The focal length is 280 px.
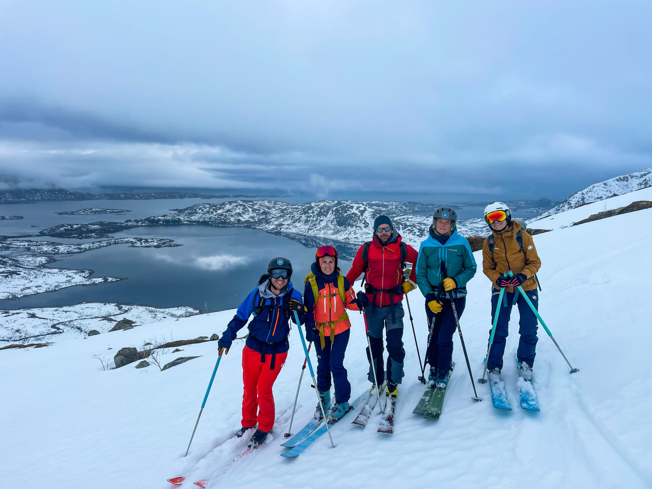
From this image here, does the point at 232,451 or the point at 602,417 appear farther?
the point at 232,451

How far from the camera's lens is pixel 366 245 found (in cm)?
520

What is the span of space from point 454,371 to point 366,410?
2279 millimetres

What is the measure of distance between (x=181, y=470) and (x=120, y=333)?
26.3 m

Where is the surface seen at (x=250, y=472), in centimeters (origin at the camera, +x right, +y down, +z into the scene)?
(-116, 348, 434)

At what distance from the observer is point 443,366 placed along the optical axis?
5223mm

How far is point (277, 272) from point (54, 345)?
27274 millimetres

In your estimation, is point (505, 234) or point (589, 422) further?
point (505, 234)

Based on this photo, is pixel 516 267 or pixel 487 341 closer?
pixel 516 267

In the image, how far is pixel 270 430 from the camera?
5281mm

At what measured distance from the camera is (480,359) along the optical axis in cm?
659

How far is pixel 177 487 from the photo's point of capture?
15.0ft

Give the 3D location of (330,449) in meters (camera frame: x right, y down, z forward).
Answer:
(0.08, 3.25, 4.49)

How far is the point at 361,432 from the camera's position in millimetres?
4758

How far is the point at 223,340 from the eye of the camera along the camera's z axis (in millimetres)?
4941

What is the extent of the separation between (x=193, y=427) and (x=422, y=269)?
20.3 ft

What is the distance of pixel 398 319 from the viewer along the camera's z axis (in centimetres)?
497

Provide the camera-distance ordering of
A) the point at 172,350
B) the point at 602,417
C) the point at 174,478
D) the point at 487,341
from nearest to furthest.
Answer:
1. the point at 602,417
2. the point at 174,478
3. the point at 487,341
4. the point at 172,350

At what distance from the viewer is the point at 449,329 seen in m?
4.95

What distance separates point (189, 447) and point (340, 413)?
2.98 meters

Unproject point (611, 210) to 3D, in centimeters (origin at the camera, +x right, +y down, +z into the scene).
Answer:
(2695, -319, 2680)

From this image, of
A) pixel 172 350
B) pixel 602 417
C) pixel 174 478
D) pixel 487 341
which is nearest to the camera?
pixel 602 417

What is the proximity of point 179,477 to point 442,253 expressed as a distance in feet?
19.1
